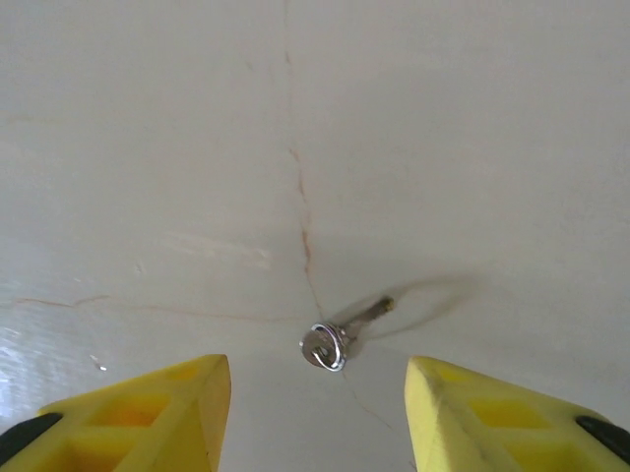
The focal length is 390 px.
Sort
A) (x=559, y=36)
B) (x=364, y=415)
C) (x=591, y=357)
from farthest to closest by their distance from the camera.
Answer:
(x=364, y=415) → (x=591, y=357) → (x=559, y=36)

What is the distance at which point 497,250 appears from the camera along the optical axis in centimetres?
10.4

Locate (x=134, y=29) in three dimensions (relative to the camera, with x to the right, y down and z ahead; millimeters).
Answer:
(-50, -57, 107)

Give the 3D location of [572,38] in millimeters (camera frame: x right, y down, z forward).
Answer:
(59, -45, 87)

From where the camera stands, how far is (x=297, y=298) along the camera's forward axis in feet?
0.398

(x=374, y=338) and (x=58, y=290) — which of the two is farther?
(x=58, y=290)

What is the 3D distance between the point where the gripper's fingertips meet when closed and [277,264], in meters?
0.038

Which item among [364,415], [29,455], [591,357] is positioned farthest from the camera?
[364,415]

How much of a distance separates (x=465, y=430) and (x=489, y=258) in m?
0.057

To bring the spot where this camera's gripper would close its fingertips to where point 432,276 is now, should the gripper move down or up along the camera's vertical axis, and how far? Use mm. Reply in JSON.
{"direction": "up", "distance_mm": 22}

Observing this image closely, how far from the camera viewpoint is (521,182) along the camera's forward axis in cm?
9.8

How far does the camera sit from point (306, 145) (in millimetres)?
106

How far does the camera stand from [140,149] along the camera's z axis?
11.7cm

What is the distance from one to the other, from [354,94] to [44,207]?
0.364ft

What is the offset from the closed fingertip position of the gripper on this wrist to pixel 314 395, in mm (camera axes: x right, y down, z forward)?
(-1, 21, 38)

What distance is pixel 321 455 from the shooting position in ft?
0.457

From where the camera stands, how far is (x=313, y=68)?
3.94 inches

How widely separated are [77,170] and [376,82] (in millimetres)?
98

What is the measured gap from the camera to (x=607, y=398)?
0.111m

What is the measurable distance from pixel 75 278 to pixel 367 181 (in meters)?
0.110

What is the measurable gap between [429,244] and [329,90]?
50 mm

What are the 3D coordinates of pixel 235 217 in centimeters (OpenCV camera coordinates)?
(-2.3, -0.6, 11.8)

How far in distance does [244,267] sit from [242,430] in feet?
0.217

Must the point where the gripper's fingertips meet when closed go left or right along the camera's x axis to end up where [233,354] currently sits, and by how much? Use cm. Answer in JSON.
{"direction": "left", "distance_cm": 2.9}

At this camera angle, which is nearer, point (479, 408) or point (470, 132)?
point (479, 408)

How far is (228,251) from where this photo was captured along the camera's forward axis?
0.121 m
